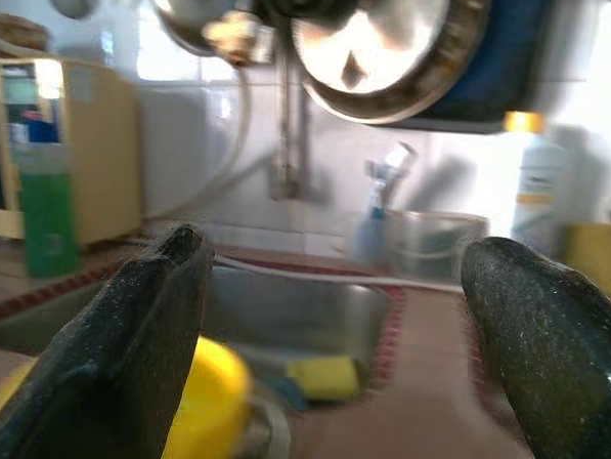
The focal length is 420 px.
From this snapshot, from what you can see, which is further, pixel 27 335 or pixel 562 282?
pixel 27 335

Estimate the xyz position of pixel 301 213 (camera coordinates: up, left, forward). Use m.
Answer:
(0.027, 0.007, 0.675)

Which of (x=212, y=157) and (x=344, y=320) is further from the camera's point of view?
(x=212, y=157)

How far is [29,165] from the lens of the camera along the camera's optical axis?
19.51 inches

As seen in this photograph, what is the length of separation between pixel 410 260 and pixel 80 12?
0.713 metres

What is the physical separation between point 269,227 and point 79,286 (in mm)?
294

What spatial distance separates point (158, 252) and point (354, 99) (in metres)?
0.520

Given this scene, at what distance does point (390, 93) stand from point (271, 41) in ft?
0.567

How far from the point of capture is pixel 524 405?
77 millimetres

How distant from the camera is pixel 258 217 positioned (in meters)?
0.697

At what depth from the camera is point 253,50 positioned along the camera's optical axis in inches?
17.84

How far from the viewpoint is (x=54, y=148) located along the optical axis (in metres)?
0.512

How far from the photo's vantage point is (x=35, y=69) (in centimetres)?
56.2

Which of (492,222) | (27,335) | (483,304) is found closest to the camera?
(483,304)

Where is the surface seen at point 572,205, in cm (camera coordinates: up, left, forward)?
(3.3, -36.6, 56.3)

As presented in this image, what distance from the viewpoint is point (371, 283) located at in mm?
558

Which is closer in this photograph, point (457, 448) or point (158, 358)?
point (158, 358)

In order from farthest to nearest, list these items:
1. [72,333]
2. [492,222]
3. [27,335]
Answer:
[492,222] → [27,335] → [72,333]

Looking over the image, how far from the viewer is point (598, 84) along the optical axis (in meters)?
0.533

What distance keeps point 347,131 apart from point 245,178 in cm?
18.8

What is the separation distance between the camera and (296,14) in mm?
536

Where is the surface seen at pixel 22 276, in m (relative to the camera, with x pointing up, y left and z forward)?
(-0.060, 0.363, 0.526)

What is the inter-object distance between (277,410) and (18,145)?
46.6 centimetres
